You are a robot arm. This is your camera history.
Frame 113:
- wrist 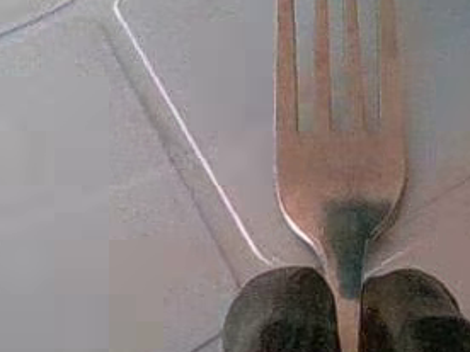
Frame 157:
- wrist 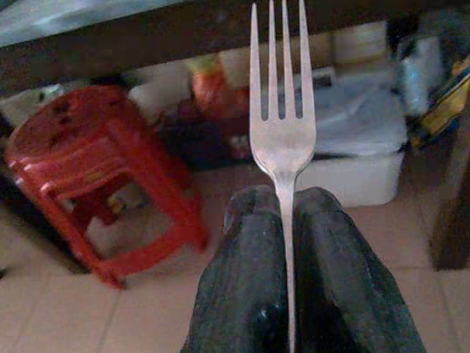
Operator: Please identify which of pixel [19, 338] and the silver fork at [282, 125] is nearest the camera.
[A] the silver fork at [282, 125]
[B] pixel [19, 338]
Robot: [A] the silver fork at [282, 125]
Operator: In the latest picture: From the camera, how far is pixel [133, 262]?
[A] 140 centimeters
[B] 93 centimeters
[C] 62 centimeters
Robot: [B] 93 centimeters
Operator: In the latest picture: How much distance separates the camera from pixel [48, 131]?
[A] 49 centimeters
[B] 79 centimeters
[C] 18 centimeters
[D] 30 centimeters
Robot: [B] 79 centimeters
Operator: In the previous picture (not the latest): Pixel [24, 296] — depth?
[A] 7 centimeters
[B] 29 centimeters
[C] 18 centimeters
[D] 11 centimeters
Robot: [D] 11 centimeters
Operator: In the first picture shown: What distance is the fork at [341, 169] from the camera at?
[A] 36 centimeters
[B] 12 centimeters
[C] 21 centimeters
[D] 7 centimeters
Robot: [B] 12 centimeters
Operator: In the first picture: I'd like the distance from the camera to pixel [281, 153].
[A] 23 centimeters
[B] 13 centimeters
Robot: [B] 13 centimeters
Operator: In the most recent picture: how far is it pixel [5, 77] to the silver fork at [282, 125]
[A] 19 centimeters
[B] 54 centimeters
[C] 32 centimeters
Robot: [B] 54 centimeters
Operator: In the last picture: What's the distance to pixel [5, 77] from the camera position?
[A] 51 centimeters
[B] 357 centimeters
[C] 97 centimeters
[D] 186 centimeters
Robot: [A] 51 centimeters
